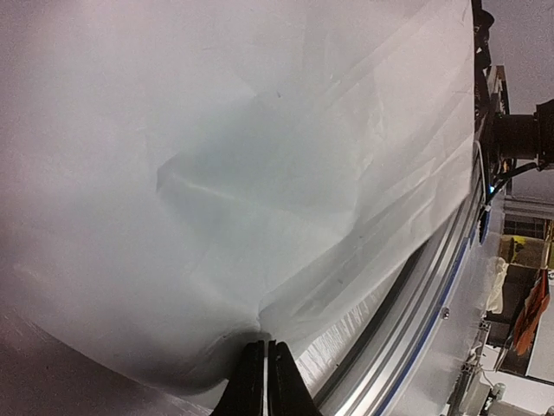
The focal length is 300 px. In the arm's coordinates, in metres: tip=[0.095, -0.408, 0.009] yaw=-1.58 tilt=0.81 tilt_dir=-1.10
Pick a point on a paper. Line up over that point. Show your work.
Paper: at (223, 168)
Where the gripper would land: (263, 347)
Gap right in the image ~ -0.014 m
Gap up in the image ~ 0.062 m
Image right, in the arm's axes = (cos(yaw), sin(yaw)) = (cos(-1.58), sin(-1.58)) = (-0.009, -1.000)
Image up, in the arm's axes = (-sin(yaw), cos(yaw)) = (1.000, -0.009)
Move = gap right * image right + gap up * image up = -0.014 * (-0.009, -1.000) + 0.062 * (1.000, -0.009) = (0.062, 0.013) m
Target = tip + move = (0.095, -0.408) + (0.062, 0.013) = (0.157, -0.395) m
Length of the move = sqrt(0.062**2 + 0.013**2) = 0.063 m
Lined up before moving (within 0.02 m)? 0.063 >= 0.02, so no
